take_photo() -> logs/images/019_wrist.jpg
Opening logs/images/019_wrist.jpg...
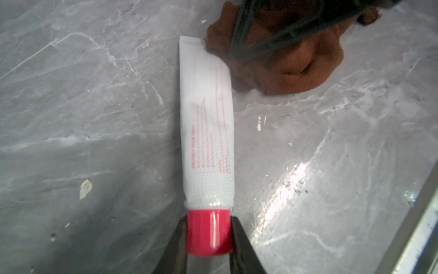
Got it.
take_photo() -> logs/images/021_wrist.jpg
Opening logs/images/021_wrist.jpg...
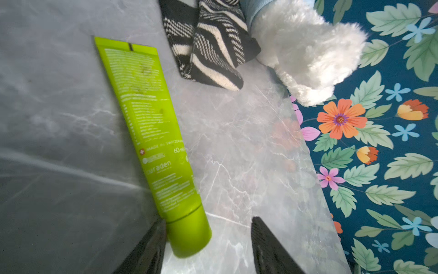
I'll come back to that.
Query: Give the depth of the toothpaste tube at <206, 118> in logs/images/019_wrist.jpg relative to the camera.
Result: 0.113 meters
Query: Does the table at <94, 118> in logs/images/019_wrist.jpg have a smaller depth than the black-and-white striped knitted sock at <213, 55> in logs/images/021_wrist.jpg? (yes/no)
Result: Yes
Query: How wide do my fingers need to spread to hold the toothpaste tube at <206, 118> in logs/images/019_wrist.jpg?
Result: 0.038 meters
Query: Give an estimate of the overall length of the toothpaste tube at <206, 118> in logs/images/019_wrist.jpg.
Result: 0.146 meters
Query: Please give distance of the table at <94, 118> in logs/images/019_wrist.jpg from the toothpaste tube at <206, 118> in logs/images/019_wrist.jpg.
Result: 0.099 meters
